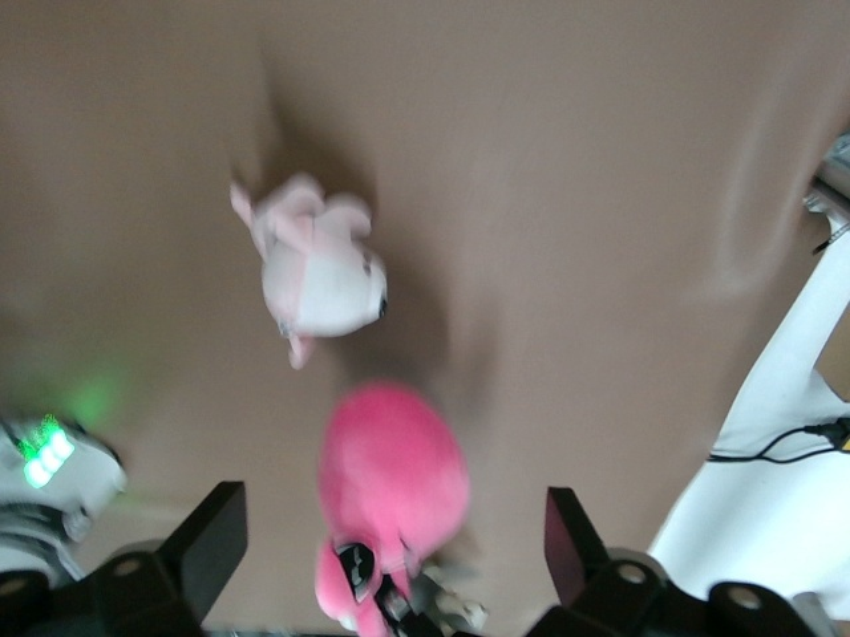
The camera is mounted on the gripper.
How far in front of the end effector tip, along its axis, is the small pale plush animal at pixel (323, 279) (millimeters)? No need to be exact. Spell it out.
Three hundred six millimetres
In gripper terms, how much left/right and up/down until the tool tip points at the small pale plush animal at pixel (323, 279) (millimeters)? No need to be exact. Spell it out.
Eighty-five millimetres left / seventy-six millimetres up
